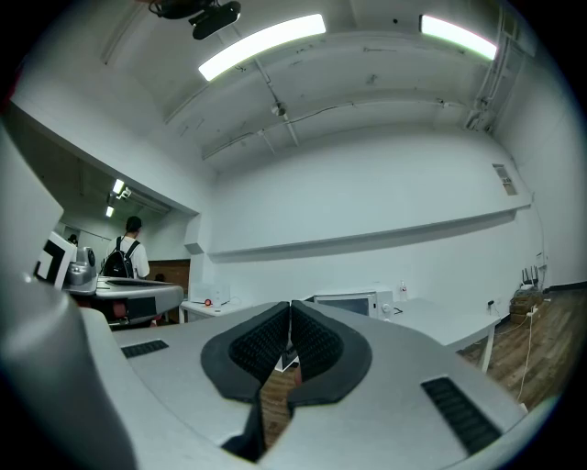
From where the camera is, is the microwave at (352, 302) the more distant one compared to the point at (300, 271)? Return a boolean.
false
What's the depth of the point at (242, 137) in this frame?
1.78 meters
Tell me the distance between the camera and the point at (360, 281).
1.29 meters
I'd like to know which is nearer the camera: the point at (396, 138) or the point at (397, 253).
the point at (397, 253)
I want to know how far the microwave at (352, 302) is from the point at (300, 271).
0.90 meters
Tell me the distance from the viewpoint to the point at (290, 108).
1.58 meters
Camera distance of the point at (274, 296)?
1.53 meters
